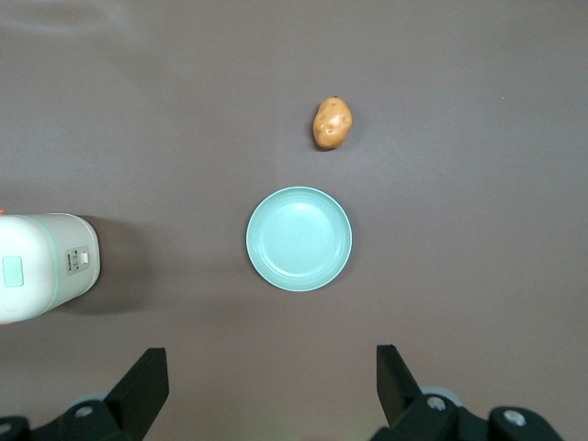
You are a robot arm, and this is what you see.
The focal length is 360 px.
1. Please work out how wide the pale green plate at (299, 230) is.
Best guess: 19.8cm.
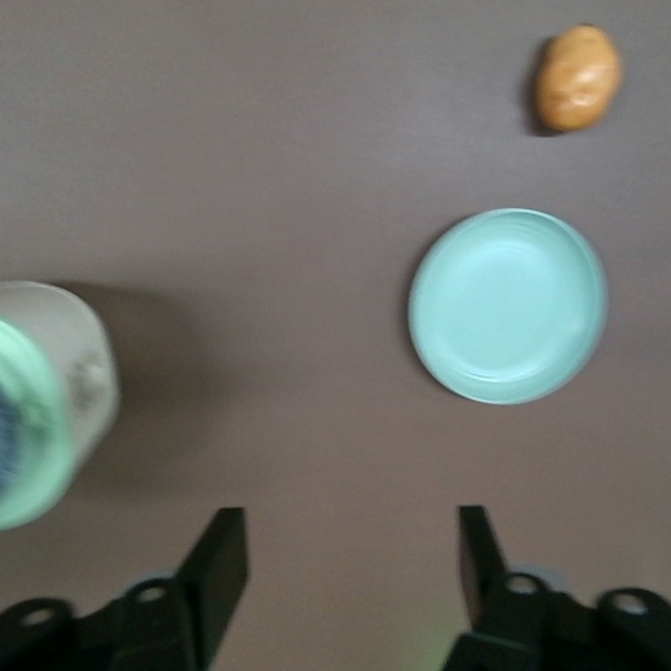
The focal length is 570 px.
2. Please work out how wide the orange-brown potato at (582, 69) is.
Best guess: 6.9cm.
